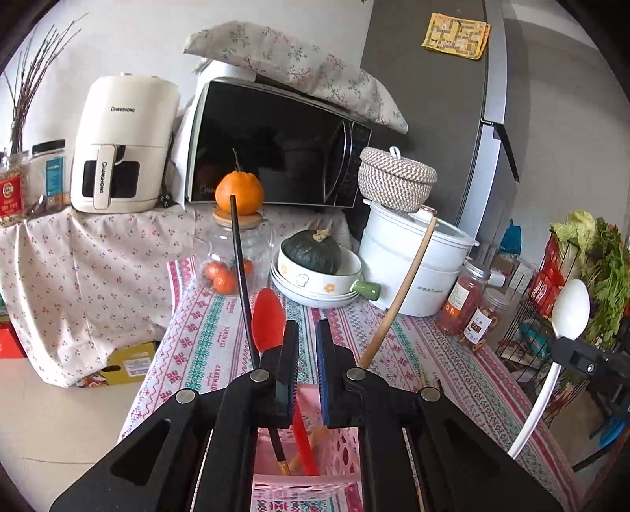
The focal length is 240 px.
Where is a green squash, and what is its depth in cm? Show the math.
Position in the image: (311, 249)
Edge pixels: (283, 252), (341, 252)
Span in the image = 341 - 283 = 58 px
True span ≈ 10.0 cm
Depth = focal length × true span / span in the image = 240 × 10.0 / 58 = 41.4 cm
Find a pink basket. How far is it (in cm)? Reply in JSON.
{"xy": [335, 452], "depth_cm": 14.8}
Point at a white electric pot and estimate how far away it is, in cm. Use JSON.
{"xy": [392, 235], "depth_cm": 40.6}
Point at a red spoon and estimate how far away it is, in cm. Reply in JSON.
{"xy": [267, 317], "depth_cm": 15.4}
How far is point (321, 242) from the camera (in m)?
0.41
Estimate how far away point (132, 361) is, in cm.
43.7
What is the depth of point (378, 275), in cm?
44.1
